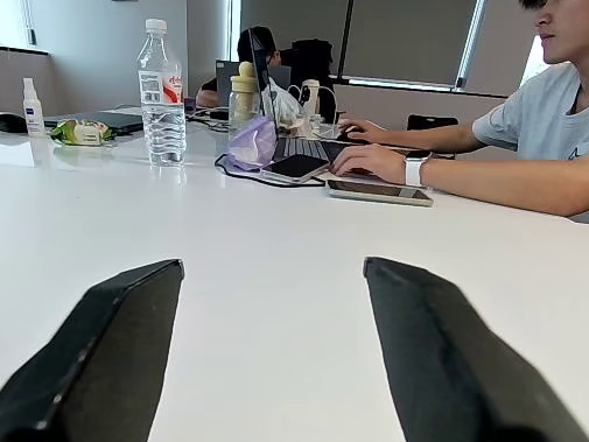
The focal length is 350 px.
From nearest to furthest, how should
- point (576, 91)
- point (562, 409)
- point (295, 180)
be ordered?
point (562, 409) < point (295, 180) < point (576, 91)

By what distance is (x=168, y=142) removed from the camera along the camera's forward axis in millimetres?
622

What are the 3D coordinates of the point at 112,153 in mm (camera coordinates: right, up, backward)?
(-351, 130, -679)

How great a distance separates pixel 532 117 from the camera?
34.79 inches

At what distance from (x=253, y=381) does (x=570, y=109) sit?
2.989 feet

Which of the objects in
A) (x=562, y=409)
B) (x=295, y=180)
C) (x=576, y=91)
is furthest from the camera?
(x=576, y=91)

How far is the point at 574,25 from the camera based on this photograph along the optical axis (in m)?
0.692

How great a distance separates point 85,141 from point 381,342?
2.613 ft

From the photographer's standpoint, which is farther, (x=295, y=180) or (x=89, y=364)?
(x=295, y=180)

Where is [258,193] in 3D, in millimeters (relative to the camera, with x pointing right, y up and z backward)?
(-56, 42, -544)

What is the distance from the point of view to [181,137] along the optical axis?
2.070 feet

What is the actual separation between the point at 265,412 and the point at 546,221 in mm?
581

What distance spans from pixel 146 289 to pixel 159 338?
15 millimetres

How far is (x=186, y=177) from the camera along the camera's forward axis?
1.903 ft

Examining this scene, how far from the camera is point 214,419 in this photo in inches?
6.42

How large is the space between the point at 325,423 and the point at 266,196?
0.395 m

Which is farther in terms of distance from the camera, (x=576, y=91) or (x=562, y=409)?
(x=576, y=91)

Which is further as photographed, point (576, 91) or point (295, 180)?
point (576, 91)

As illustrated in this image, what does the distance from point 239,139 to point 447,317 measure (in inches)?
24.50

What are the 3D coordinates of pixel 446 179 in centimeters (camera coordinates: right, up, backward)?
(26.1, 7.1, -63.1)

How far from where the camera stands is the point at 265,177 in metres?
0.629

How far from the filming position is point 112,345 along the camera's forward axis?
61 mm

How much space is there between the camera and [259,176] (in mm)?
627
